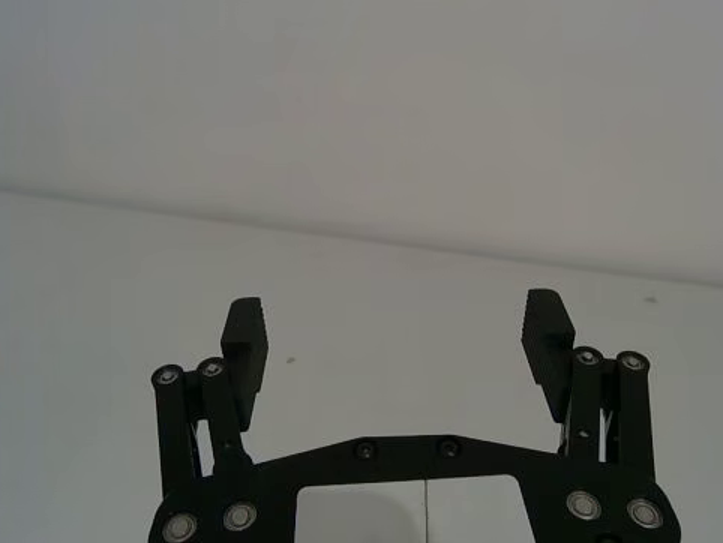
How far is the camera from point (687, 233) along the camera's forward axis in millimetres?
456

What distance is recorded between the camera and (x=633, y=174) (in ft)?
1.439

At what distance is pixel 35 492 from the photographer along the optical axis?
302 mm

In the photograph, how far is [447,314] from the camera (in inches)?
16.79

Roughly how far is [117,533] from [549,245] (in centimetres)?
36.9

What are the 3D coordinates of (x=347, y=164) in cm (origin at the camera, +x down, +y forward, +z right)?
(-8.8, 48.2, -1.1)

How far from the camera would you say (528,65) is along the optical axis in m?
0.409

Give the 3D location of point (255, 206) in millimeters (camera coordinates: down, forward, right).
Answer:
(-58, 524, -93)

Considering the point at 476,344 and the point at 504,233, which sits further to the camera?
the point at 504,233

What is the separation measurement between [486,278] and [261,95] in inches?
9.04

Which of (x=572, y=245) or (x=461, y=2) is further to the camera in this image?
(x=572, y=245)

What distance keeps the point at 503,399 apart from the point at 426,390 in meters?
0.047

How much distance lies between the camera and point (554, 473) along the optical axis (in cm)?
11.7

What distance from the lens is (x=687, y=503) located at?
307 millimetres

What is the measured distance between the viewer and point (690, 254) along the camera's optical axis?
0.465 meters

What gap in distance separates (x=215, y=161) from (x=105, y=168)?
109 millimetres

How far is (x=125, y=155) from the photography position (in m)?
0.522

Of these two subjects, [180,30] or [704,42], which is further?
[180,30]

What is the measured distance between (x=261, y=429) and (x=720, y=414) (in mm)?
278

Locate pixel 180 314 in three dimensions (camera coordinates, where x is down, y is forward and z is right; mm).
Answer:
(30, 418, -127)

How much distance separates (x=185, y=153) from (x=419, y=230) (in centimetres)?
21.2
